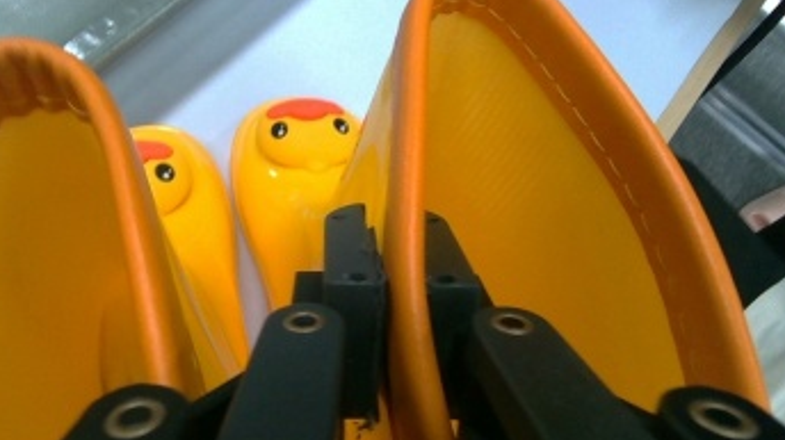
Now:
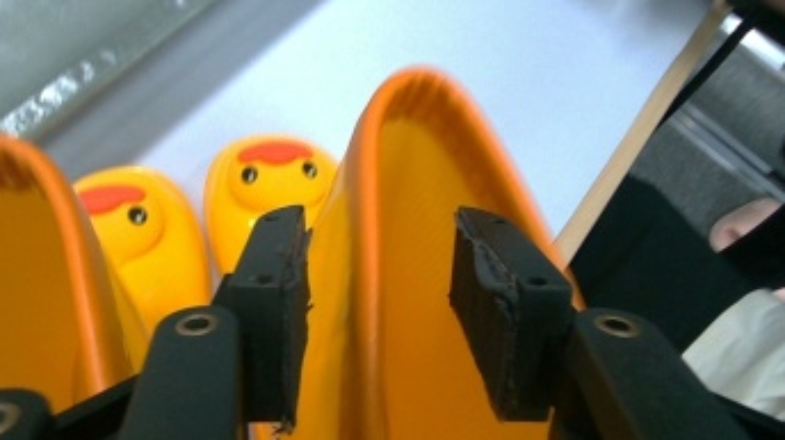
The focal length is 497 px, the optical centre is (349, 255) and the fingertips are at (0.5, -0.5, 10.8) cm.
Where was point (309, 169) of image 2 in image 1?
[340, 125]
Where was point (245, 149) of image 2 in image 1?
[274, 106]
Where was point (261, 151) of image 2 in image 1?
[290, 108]
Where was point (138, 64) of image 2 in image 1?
[162, 21]
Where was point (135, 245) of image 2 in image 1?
[164, 201]
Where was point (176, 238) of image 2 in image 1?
[204, 197]
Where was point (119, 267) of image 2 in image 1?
[163, 220]
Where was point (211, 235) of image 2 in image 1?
[237, 197]
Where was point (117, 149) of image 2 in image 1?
[141, 107]
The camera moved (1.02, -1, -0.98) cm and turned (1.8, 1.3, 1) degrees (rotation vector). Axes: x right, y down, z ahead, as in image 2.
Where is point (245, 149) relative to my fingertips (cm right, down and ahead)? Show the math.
Same point in image 1: (274, 106)
Lens distortion: small
Corrected for the turn = (274, 106) rotated by (-1.8, -1.3, -1) degrees = (261, 124)
Shift in y = 124 - 149 = -25 px
Pixels from centre = 124 - 255 = -131 px
Depth = (focal length · move down - pixels from centre · move ahead) / shift = (497 · (-1) - (-131) · (-0.98)) / (-25) = (-497 - 128.38) / (-25) = -625.38 / (-25) = 25.0 cm
Right of the camera = (x - centre x) · depth / focal length = (245 - 349) · 25.0 / 497 = -5.2 cm
Down from the camera = (y - centre y) · depth / focal length = (149 - 255) · 25.0 / 497 = -5.3 cm
From the fingertips = (right, down, depth) - fingertips = (-5.2, -5.3, 25.0) - (0.5, -0.5, 10.8) = (-5.7, -4.8, 14.2) cm
Between the fingers? no
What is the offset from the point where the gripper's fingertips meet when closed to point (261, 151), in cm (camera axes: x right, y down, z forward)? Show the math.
Same point in image 1: (290, 108)
Lens distortion: small
Corrected for the turn = (290, 108) rotated by (-1.8, -1.3, -1) degrees = (277, 126)
Shift in y = 126 - 151 = -25 px
Pixels from centre = 126 - 255 = -129 px
Depth = (focal length · move down - pixels from centre · move ahead) / shift = (497 · (-1) - (-129) · (-0.98)) / (-25) = (-497 - 126.42) / (-25) = -623.42 / (-25) = 24.9 cm
Right of the camera = (x - centre x) · depth / focal length = (261 - 349) · 24.9 / 497 = -4.4 cm
Down from the camera = (y - centre y) · depth / focal length = (151 - 255) · 24.9 / 497 = -5.2 cm
From the fingertips = (right, down, depth) - fingertips = (-4.4, -5.2, 24.9) - (0.5, -0.5, 10.8) = (-4.9, -4.7, 14.1) cm
Between the fingers? no
